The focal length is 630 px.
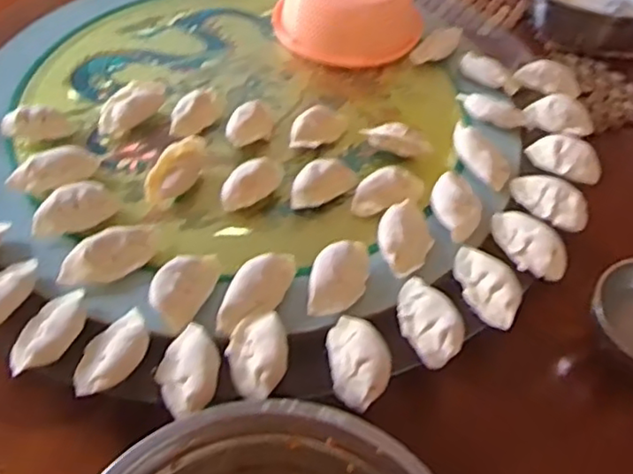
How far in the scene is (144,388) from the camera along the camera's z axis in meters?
0.44

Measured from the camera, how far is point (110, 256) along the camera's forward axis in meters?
0.50

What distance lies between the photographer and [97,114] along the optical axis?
61.4cm

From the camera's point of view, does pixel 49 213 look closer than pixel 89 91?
Yes

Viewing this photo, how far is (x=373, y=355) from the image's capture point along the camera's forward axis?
44.2 centimetres

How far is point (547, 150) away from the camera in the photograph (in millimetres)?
602

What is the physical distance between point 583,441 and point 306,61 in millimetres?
467

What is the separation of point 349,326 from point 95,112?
340 millimetres

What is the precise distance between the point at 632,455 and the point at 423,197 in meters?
0.27

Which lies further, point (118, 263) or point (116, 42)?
point (116, 42)

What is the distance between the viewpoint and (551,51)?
80.3 cm

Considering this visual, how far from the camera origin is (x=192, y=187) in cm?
56.9

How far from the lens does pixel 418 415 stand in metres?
0.52

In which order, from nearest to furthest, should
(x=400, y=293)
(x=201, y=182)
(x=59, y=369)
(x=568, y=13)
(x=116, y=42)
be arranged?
(x=59, y=369) < (x=400, y=293) < (x=201, y=182) < (x=116, y=42) < (x=568, y=13)

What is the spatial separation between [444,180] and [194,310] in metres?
0.24

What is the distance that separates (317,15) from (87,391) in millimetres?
455

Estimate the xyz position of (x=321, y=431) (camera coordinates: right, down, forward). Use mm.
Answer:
(3, 126, 410)

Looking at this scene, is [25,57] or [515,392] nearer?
[515,392]

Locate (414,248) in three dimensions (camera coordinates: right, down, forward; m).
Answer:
(0.080, 0.009, 0.519)

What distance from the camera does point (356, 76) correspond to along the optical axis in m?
0.69

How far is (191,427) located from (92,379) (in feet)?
0.27

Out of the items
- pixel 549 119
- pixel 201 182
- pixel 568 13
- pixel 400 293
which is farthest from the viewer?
pixel 568 13

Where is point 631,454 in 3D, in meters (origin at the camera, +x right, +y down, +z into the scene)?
(0.248, 0.171, 0.498)
